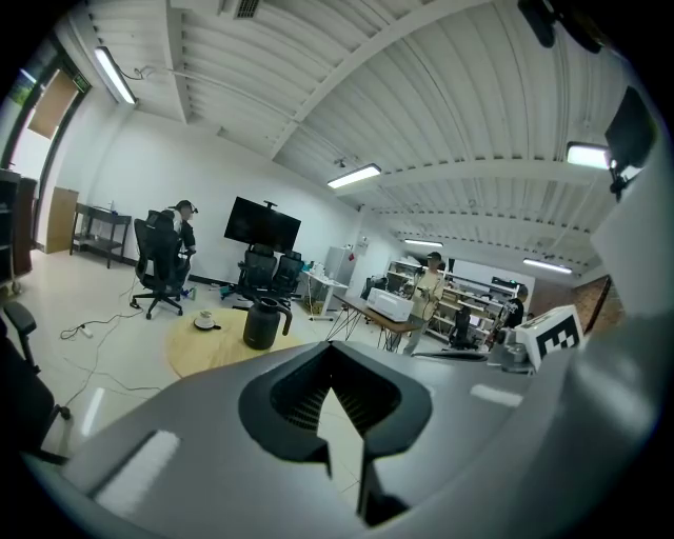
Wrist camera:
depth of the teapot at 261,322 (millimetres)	550
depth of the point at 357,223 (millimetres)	4120
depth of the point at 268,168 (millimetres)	2741
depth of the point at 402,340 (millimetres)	3017
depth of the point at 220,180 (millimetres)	2305
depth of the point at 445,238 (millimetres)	4153
